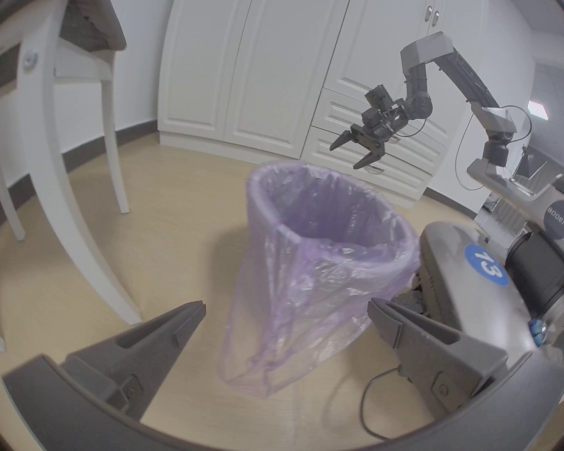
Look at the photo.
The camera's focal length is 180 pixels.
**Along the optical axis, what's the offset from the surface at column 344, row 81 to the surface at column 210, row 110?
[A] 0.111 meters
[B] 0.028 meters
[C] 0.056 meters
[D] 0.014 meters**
A

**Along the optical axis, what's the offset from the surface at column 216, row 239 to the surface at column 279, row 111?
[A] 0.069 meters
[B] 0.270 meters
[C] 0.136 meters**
B

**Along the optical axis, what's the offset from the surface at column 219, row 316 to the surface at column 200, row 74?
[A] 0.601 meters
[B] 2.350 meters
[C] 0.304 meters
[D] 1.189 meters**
C

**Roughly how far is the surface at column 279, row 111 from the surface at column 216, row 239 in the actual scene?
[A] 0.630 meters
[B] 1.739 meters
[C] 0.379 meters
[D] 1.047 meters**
A

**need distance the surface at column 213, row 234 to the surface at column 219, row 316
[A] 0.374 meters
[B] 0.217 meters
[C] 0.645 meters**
B

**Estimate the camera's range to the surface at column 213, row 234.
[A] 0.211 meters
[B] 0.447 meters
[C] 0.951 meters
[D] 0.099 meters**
B

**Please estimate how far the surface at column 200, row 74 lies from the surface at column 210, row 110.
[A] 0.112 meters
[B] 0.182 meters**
B

